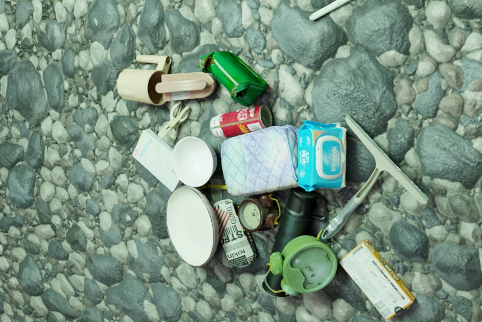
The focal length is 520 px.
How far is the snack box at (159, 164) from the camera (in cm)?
130.3
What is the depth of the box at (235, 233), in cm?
121.9
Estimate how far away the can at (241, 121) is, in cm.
114.1
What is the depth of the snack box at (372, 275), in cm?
106.6
